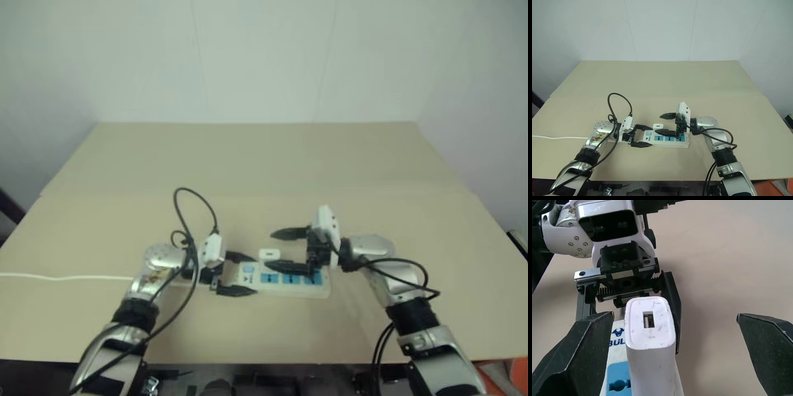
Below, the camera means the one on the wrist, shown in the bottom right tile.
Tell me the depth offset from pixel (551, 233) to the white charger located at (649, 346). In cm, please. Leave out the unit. -14.8
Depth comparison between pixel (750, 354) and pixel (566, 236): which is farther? pixel (566, 236)
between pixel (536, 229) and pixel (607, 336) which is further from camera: pixel (536, 229)
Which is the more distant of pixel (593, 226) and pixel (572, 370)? pixel (593, 226)
